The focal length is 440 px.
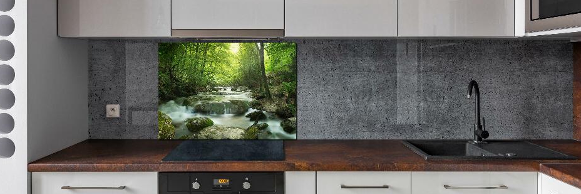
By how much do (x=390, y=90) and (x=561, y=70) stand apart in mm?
966

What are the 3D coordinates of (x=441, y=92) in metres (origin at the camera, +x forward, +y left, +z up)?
(2.52, -0.86, 0.02)

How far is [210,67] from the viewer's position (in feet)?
8.22

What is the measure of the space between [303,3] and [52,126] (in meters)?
1.33

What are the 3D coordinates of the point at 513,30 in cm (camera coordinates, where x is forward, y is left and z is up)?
(216, -108, 32)

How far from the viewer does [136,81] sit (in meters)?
2.51

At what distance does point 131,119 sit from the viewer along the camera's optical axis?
2521 mm

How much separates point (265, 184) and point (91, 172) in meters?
0.73

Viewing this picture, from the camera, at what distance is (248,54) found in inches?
98.6

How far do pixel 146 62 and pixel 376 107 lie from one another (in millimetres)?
1337

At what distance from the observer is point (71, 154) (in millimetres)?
2047

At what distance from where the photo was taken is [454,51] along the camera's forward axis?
2515 mm

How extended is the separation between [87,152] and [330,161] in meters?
1.15

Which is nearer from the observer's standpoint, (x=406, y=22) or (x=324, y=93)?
(x=406, y=22)

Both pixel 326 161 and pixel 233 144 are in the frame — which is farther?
pixel 233 144

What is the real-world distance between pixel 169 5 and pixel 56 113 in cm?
75

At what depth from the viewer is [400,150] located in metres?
2.15

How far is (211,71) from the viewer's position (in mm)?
2509

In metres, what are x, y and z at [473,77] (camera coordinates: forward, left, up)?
(2.52, -1.04, 0.11)

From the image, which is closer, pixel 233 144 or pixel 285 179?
pixel 285 179

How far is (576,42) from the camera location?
97.2 inches
